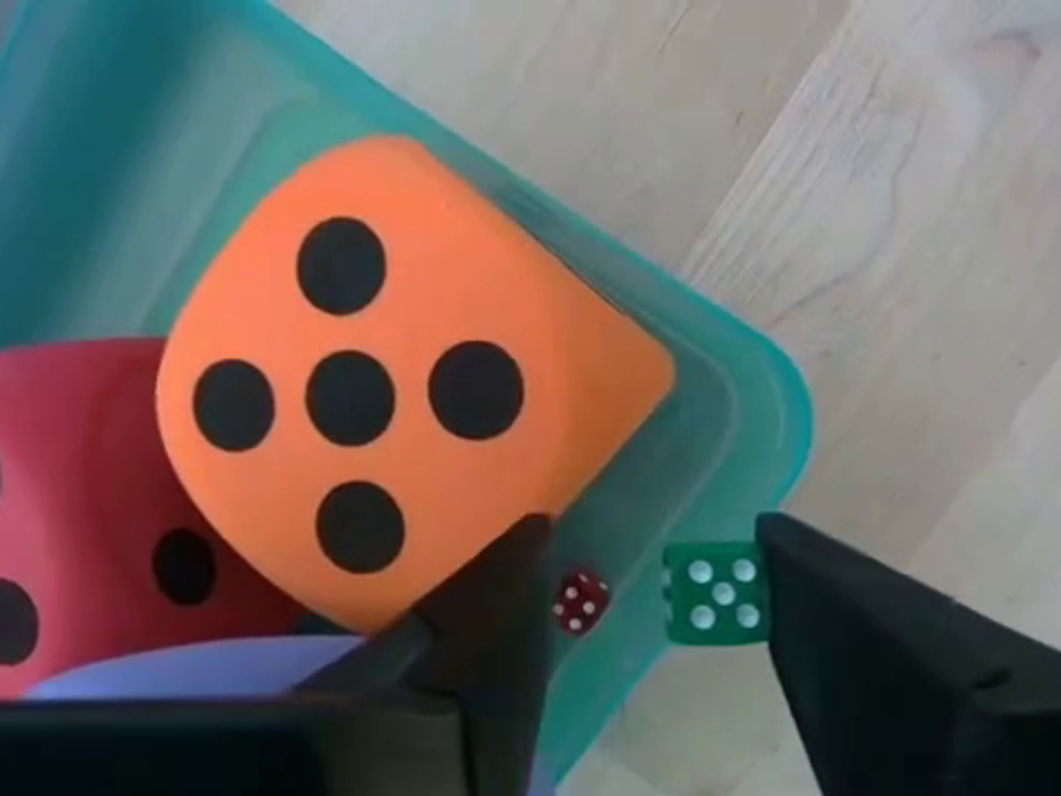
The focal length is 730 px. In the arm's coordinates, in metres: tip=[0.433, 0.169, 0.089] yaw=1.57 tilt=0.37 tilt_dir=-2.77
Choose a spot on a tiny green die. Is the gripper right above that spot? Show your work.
Tiny green die: at (716, 588)
Spot straight below the gripper: (670, 478)
Offset right in the picture: about 0.009 m
Offset up in the picture: about -0.006 m
Picture right, in the arm's axes = (cos(yaw), sin(yaw)) = (cos(1.57), sin(1.57)) = (0.001, 1.000)
Picture up, in the arm's axes = (-sin(yaw), cos(yaw)) = (-1.000, 0.001)
Move = offset right * picture right + offset up * picture up = 0.009 * (0.001, 1.000) + (-0.006) * (-1.000, 0.001) = (0.006, 0.009) m
Target = tip + move = (0.433, 0.169) + (0.006, 0.009) = (0.439, 0.178) m
Distance to move = sqrt(0.006^2 + 0.009^2) = 0.011 m
Lined up (within 0.02 m)? 0.011 < 0.02, so yes
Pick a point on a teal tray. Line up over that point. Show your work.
Teal tray: at (745, 393)
Spot straight below the gripper: (670, 478)
Offset right in the picture: about 0.020 m
Offset up in the picture: about 0.023 m
Picture right, in the arm's axes = (cos(yaw), sin(yaw)) = (cos(1.57), sin(1.57)) = (0.001, 1.000)
Picture up, in the arm's axes = (-sin(yaw), cos(yaw)) = (-1.000, 0.001)
Move = offset right * picture right + offset up * picture up = 0.020 * (0.001, 1.000) + 0.023 * (-1.000, 0.001) = (-0.023, 0.020) m
Target = tip + move = (0.433, 0.169) + (-0.023, 0.020) = (0.410, 0.189) m
Distance to move = sqrt((-0.023)^2 + 0.020^2) = 0.030 m
Lined up before moving (within 0.02 m)? 0.030 >= 0.02, so no
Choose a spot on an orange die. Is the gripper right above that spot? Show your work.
Orange die: at (391, 384)
Spot straight below the gripper: (670, 478)
Offset right in the picture: about -0.045 m
Offset up in the picture: about 0.024 m
Picture right, in the arm's axes = (cos(yaw), sin(yaw)) = (cos(1.57), sin(1.57)) = (0.001, 1.000)
Picture up, in the arm's axes = (-sin(yaw), cos(yaw)) = (-1.000, 0.001)
Move = offset right * picture right + offset up * picture up = -0.045 * (0.001, 1.000) + 0.024 * (-1.000, 0.001) = (-0.024, -0.045) m
Target = tip + move = (0.433, 0.169) + (-0.024, -0.045) = (0.409, 0.124) m
Distance to move = sqrt((-0.024)^2 + (-0.045)^2) = 0.051 m
Lined up (within 0.02 m)? 0.051 >= 0.02, so no
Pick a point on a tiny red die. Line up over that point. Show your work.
Tiny red die: at (582, 599)
Spot straight below the gripper: (670, 478)
Offset right in the picture: about -0.024 m
Offset up in the picture: about -0.034 m
Picture right, in the arm's axes = (cos(yaw), sin(yaw)) = (cos(1.57), sin(1.57)) = (0.001, 1.000)
Picture up, in the arm's axes = (-sin(yaw), cos(yaw)) = (-1.000, 0.001)
Move = offset right * picture right + offset up * picture up = -0.024 * (0.001, 1.000) + (-0.034) * (-1.000, 0.001) = (0.034, -0.024) m
Target = tip + move = (0.433, 0.169) + (0.034, -0.024) = (0.467, 0.145) m
Distance to move = sqrt(0.034^2 + (-0.024)^2) = 0.042 m
Lined up before moving (within 0.02 m)? 0.042 >= 0.02, so no
